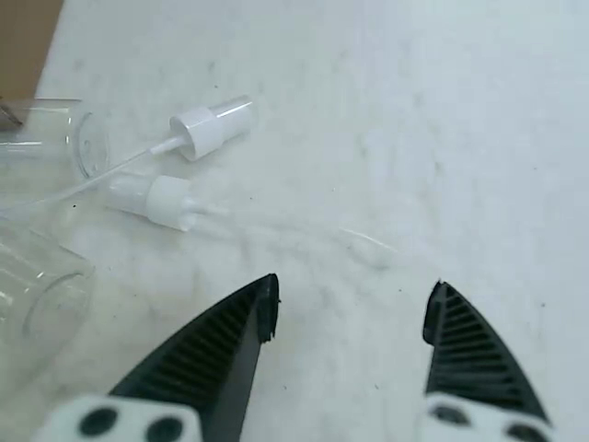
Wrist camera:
[request] What is the distance between the camera and point column 569, row 221, in cm?
[reply] 20.3
[request] Between point column 496, row 287 and point column 190, row 35, what's the distance, in cm?
[reply] 22.3
[request] Guess how far point column 105, row 403 is from the lens. Report lengths in cm.
[reply] 7.4
[request] Between point column 339, row 204 and point column 190, row 35, which is further from where the shot was taken?
[reply] point column 190, row 35
[request] please estimate depth for point column 444, row 103
Report lengths in cm.
[reply] 23.9
[request] For this image, determine the depth of point column 496, row 287. Report lengths in cm.
[reply] 18.4
[request] Give the depth of point column 400, row 382 relative to the camera. Report lengths in cm.
[reply] 16.2
